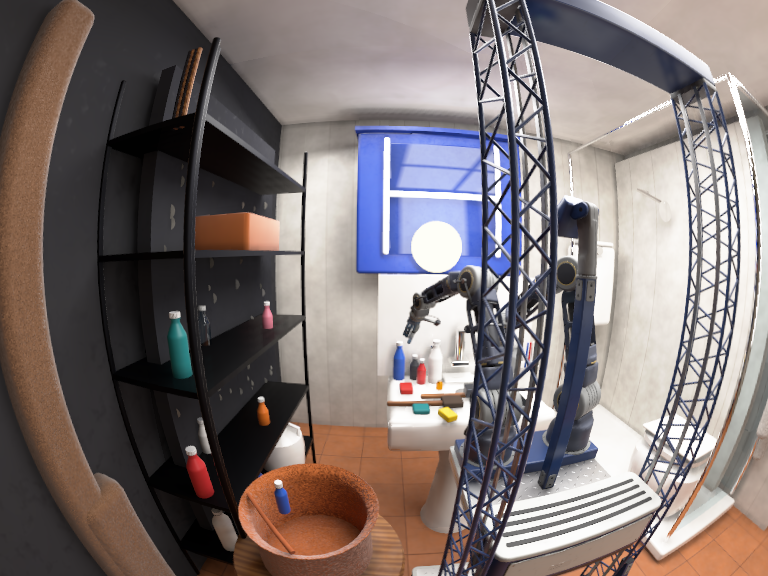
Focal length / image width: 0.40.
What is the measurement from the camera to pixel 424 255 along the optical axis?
6.592ft

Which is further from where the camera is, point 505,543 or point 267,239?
point 267,239

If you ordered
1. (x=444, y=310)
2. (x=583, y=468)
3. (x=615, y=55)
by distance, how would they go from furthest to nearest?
(x=444, y=310)
(x=583, y=468)
(x=615, y=55)

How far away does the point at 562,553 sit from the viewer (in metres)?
0.370

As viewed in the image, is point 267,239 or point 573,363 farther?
point 267,239

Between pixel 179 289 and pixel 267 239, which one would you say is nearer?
pixel 179 289

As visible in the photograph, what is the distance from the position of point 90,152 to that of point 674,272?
3.233 metres

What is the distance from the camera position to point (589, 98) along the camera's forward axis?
1.430m

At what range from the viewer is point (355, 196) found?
7.515 feet

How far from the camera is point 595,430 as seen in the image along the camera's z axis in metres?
1.982

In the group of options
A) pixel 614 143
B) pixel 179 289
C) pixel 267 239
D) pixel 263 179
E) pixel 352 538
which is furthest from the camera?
pixel 614 143

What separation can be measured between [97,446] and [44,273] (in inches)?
21.49

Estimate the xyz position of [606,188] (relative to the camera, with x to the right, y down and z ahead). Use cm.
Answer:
(207.3, -92.7, 224.1)

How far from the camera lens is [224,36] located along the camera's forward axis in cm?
99.7

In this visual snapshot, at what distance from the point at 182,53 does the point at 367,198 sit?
1.446 meters

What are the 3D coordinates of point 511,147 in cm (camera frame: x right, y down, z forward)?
(14.6, -16.1, 30.7)

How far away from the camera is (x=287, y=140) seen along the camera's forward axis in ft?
7.352

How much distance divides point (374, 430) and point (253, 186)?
82.80 inches

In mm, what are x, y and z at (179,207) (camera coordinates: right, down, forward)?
(-759, -299, 941)

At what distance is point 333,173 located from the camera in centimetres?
227.1

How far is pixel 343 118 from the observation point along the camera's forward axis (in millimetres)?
2178

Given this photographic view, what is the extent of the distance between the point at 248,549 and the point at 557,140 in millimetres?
3321

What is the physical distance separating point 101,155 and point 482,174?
1.072m
